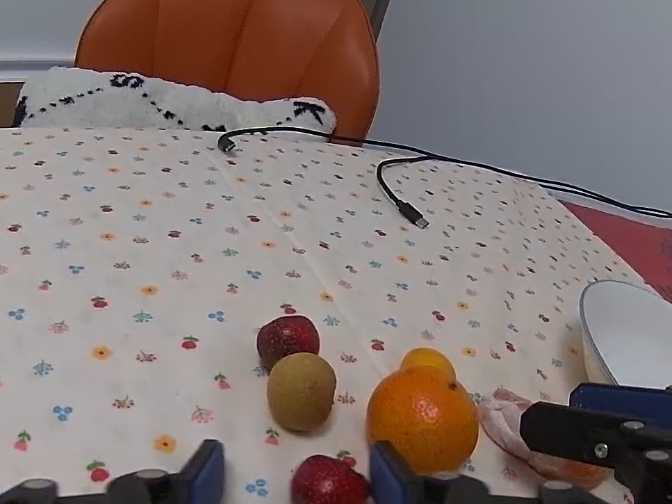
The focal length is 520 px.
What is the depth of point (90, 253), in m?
0.242
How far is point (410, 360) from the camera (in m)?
0.217
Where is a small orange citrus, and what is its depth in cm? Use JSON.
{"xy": [422, 410], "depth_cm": 17.3}
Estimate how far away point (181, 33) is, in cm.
72.0
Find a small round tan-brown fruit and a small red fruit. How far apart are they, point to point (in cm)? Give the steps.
Small round tan-brown fruit: at (302, 381), depth ≈ 18.1 cm
Small red fruit: at (329, 495), depth ≈ 15.1 cm
Offset across the image ≈ 3.3 cm
Depth offset = 18.1 − 15.1 = 3.0 cm
Distance = √(offset across the image² + depth offset²) = √(3.3² + 3.0²) = 4.5 cm
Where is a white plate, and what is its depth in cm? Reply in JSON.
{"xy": [638, 340], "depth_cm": 30.2}
